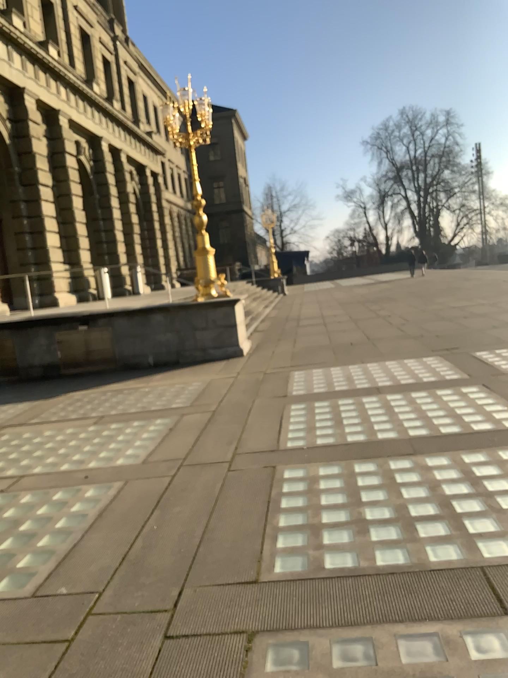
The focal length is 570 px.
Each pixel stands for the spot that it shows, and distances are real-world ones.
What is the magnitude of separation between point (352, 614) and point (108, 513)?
202 centimetres

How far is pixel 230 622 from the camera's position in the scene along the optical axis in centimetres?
259

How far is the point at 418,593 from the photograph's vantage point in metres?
2.65

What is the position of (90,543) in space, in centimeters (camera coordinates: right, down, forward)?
(-101, 132, 355)

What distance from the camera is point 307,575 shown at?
115 inches

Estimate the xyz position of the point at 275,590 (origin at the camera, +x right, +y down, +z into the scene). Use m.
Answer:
(0.11, 1.27, 2.80)

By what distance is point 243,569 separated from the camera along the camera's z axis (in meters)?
3.04

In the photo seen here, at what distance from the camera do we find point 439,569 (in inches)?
111

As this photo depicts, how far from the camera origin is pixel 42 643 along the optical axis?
2600mm

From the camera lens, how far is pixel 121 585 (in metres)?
3.02

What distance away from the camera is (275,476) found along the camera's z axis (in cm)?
426

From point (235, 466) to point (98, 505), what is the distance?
109 centimetres

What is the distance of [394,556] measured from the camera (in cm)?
300

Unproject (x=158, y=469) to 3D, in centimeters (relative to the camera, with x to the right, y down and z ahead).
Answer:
(-78, 114, 472)
